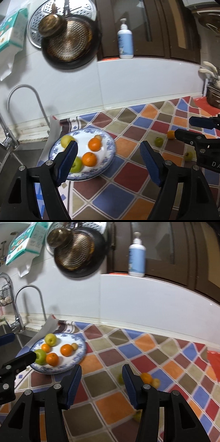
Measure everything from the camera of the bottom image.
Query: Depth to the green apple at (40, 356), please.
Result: 250 mm.
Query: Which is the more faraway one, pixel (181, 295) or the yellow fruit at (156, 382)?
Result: Pixel (181, 295).
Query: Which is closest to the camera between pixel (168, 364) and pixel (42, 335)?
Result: Pixel (168, 364).
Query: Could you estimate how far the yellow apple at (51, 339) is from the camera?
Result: 328 mm.
